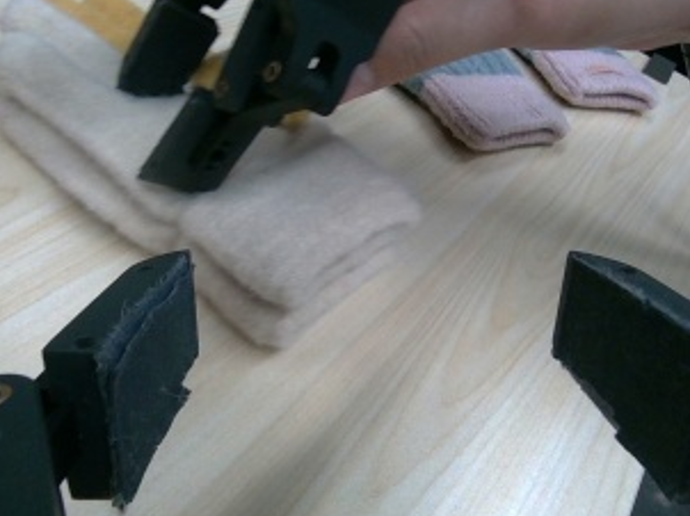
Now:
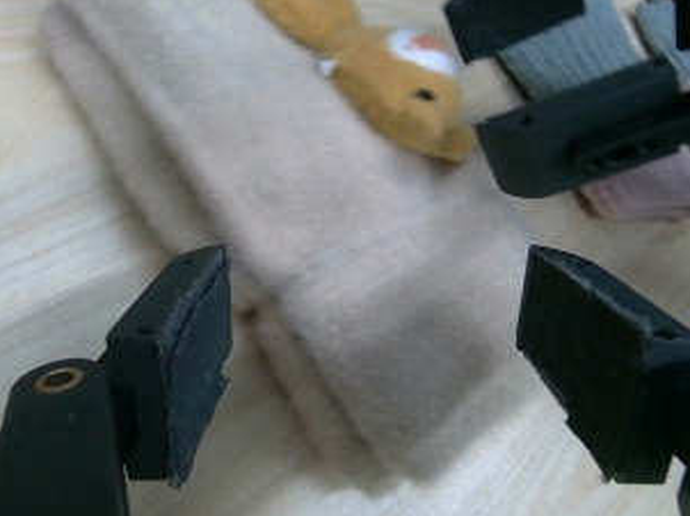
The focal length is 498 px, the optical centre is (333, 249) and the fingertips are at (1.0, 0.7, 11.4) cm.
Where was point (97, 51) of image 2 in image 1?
[32, 114]
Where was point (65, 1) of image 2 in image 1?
[5, 90]
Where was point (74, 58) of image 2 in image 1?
[19, 125]
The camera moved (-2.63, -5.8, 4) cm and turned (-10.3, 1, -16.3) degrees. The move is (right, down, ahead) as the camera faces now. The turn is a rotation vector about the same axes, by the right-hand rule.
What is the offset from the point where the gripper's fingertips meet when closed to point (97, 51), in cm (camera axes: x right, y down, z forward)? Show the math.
In image 1: (32, 114)
Lens distortion: small
Without the rotation = (32, 114) rotated by (10.3, -1, 16.3) degrees = (62, -80)
Disparity in y = -80 - 51 = -131 px
Pixels from centre = -80 - 249 = -329 px
Depth = (focal length · move down - pixels from centre · move ahead) / disparity = (498 · (-5.8) - (-329) · 4) / (-131) = (-2888.4 - (-1316)) / (-131) = -1572.4 / (-131) = 12.0 cm
Right of the camera = (x - centre x) · depth / focal length = (97 - 333) · 12.0 / 498 = -5.7 cm
Down from the camera = (y - centre y) · depth / focal length = (51 - 249) · 12.0 / 498 = -4.8 cm
From the fingertips = (right, down, depth) - fingertips = (-5.7, -4.8, 12.0) - (1.0, 0.7, 11.4) = (-6.7, -5.5, 0.6) cm
Would closing now pinch that exact spot? no
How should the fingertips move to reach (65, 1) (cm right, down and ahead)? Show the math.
In image 1: (5, 90)
Lens distortion: small
Without the rotation = (5, 90) rotated by (10.3, -1, 16.3) degrees = (37, -118)
Disparity in y = -118 - 1 = -119 px
Pixels from centre = -118 - 249 = -367 px
Depth = (focal length · move down - pixels from centre · move ahead) / disparity = (498 · (-5.8) - (-367) · 4) / (-119) = (-2888.4 - (-1468)) / (-119) = -1420.4 / (-119) = 11.9 cm
Right of the camera = (x - centre x) · depth / focal length = (65 - 333) · 11.9 / 498 = -6.4 cm
Down from the camera = (y - centre y) · depth / focal length = (1 - 249) · 11.9 / 498 = -5.9 cm
From the fingertips = (right, down, depth) - fingertips = (-6.4, -5.9, 11.9) - (1.0, 0.7, 11.4) = (-7.4, -6.6, 0.5) cm
Would closing now pinch that exact spot? no
